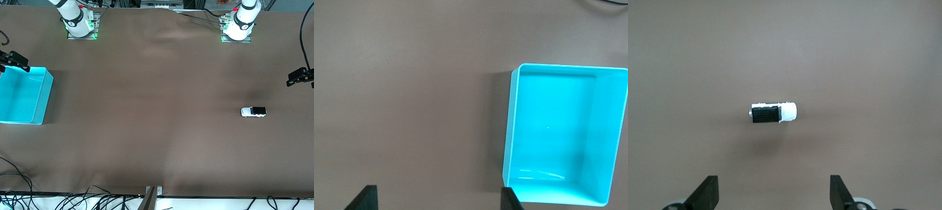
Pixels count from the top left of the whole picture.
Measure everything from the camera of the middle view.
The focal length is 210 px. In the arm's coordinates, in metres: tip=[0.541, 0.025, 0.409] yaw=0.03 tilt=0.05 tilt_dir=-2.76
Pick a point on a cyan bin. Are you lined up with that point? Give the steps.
Cyan bin: pixel (511, 139)
Spot straight below the gripper: (456, 115)
Error right in the picture ~ 0.129 m
Error up in the picture ~ -0.044 m
Picture right, in the arm's axes = (cos(yaw), sin(yaw)) = (cos(0.03), sin(0.03)) = (1.000, 0.030)
Picture up, in the arm's axes = (-sin(yaw), cos(yaw)) = (-0.030, 1.000)
Move = error right * picture right + error up * picture up = 0.129 * (1.000, 0.030) + (-0.044) * (-0.030, 1.000) = (0.130, -0.040) m
Goal = tip + move = (0.541, 0.025) + (0.130, -0.040) = (0.671, -0.015) m
Length of the move = sqrt(0.130**2 + (-0.040)**2) = 0.136 m
Lined up (within 0.02 m)? 0.136 >= 0.02, so no
